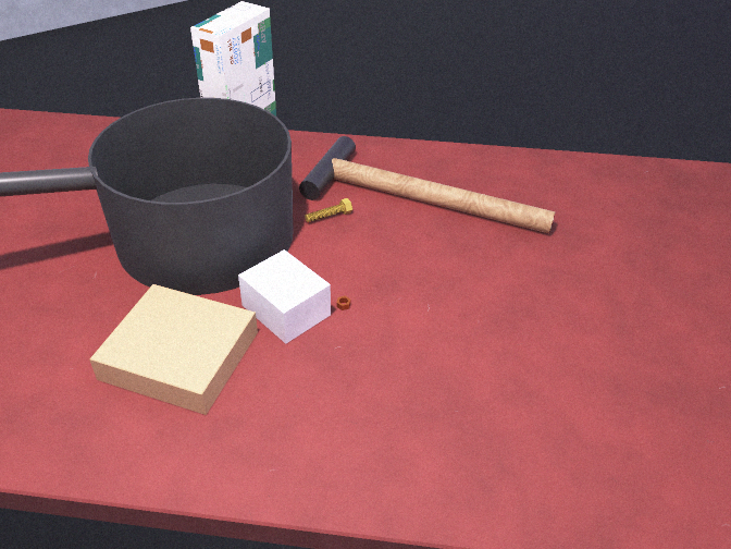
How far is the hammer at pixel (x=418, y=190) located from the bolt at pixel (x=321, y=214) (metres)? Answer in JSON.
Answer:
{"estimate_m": 0.118}
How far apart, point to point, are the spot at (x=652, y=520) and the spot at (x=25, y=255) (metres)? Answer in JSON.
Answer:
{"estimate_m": 0.648}
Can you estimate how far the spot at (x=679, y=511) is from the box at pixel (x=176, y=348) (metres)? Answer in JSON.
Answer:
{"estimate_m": 0.426}
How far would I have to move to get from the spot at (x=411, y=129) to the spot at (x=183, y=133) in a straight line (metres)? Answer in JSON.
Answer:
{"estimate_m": 2.000}
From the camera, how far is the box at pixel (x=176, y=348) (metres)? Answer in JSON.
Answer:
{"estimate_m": 0.594}
